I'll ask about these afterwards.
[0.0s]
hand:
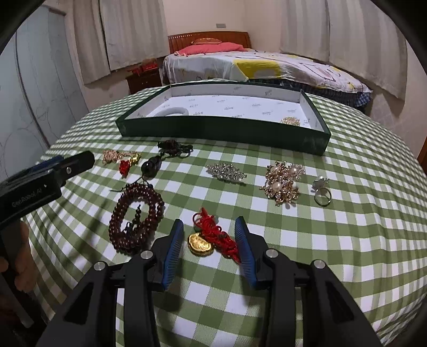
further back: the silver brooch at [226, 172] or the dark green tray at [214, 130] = dark green tray
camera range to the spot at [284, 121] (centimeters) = 21.4
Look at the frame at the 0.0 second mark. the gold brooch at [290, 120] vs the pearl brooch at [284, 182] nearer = pearl brooch
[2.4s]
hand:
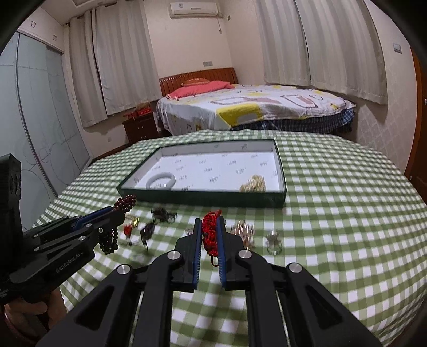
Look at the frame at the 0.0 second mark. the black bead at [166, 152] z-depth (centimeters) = 19.8
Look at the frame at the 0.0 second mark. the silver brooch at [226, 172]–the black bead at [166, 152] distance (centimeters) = 8.3
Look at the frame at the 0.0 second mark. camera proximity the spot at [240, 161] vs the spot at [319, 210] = spot at [319, 210]
